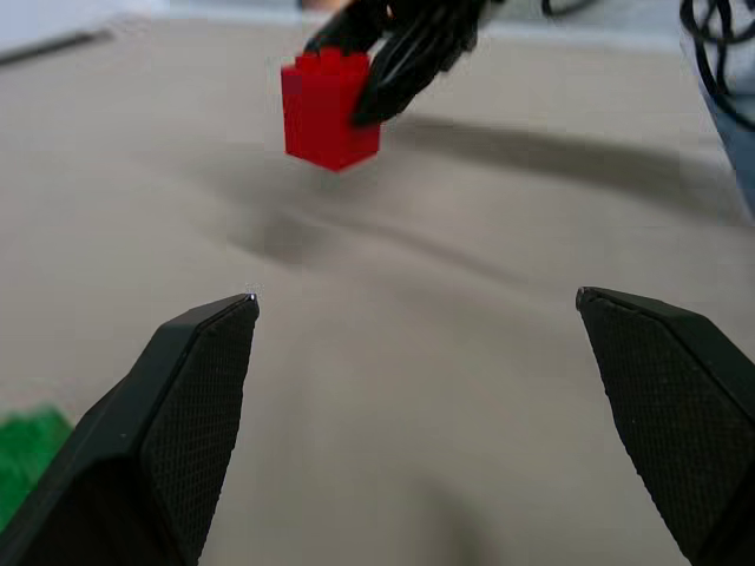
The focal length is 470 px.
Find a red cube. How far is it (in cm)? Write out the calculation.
Pixel: (321, 87)
Opposite edges: (326, 48), (334, 169)
Span in pixels = sqrt((334 - 326)**2 + (169 - 48)**2) = 121 px
True span ~ 5.8 cm
Depth = focal length * true span / span in pixels = 470 * 5.8 / 121 = 22.5 cm
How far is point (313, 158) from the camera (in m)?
0.245
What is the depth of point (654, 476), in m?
0.075
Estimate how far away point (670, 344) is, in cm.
7.2
